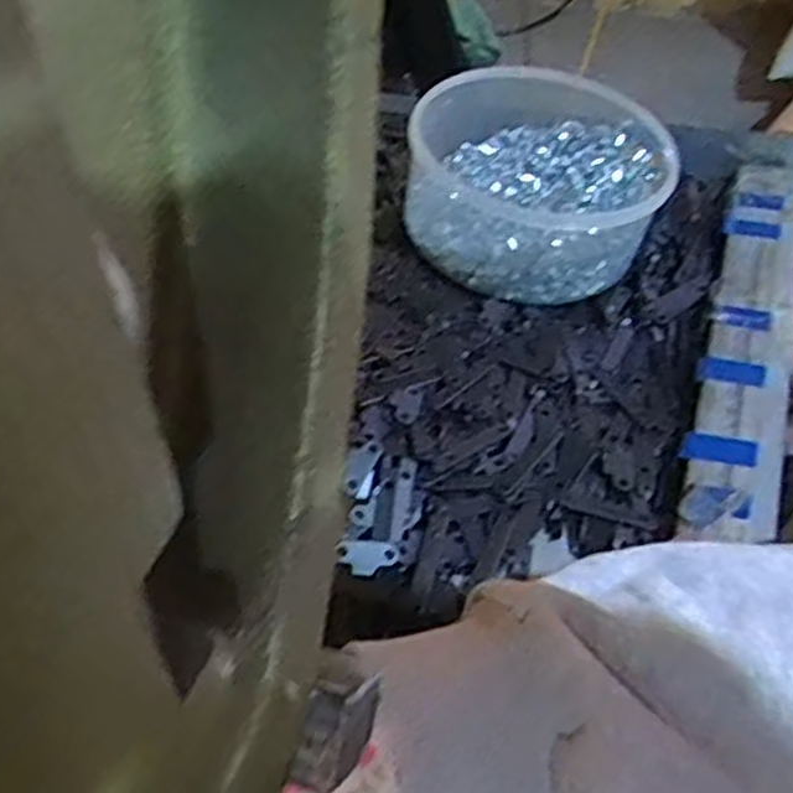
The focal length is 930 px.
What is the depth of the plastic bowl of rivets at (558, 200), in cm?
55.6
